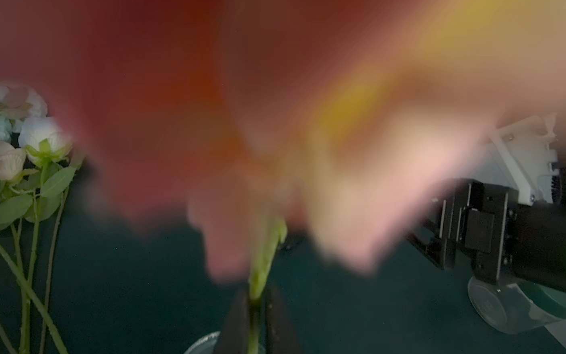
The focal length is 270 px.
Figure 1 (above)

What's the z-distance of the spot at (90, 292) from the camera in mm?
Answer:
319 millimetres
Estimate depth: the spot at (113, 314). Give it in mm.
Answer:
316 millimetres
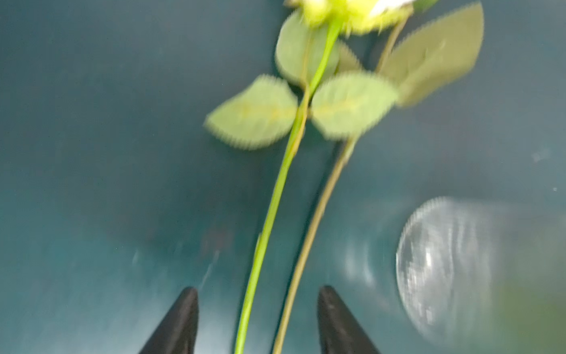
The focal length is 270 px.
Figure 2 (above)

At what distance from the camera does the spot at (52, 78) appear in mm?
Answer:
126 millimetres
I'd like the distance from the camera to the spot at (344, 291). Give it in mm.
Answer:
173 millimetres
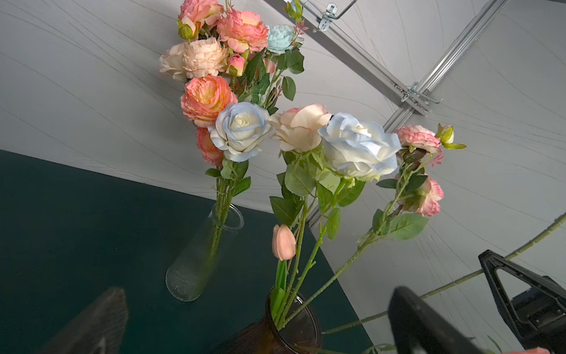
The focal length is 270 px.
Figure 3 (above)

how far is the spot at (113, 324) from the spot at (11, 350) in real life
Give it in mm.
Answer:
440 millimetres
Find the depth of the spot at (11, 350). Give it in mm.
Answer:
346 millimetres
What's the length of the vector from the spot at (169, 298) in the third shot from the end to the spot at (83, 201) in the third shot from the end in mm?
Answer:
189 millimetres
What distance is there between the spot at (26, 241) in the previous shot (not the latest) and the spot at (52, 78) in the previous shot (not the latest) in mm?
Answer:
77 millimetres
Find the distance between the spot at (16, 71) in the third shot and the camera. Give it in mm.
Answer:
461 millimetres
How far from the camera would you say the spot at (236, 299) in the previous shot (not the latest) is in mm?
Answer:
152 millimetres
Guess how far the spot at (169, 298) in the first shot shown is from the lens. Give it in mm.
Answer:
346 millimetres
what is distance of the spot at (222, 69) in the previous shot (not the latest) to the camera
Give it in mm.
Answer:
155 millimetres
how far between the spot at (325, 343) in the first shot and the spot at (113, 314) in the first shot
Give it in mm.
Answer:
267 millimetres
